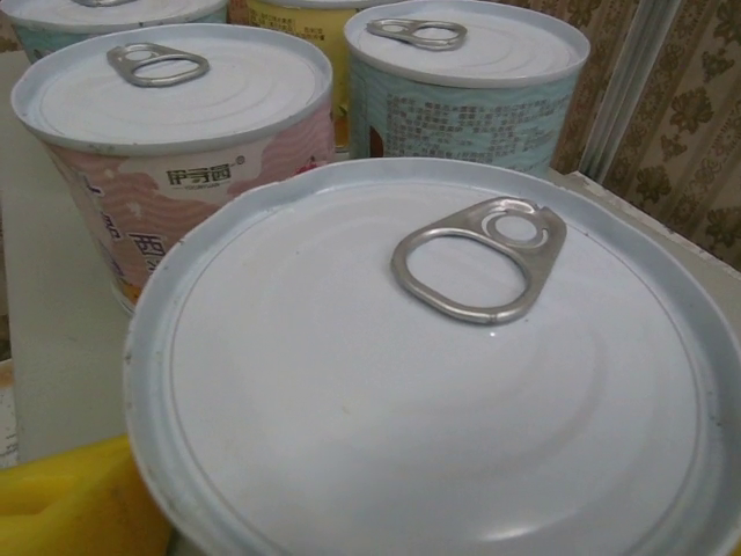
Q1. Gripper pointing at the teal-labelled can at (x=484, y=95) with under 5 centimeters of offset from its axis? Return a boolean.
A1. false

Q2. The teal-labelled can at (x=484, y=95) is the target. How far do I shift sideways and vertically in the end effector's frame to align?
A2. Move 2.7 centimeters right and 6.4 centimeters up.

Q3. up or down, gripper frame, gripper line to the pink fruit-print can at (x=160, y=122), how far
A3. Estimate: 6.0 centimeters up.

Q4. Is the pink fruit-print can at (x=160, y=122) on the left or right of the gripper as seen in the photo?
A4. Looks like left.

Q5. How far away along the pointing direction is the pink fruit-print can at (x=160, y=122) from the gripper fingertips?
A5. 3.3 centimeters more.

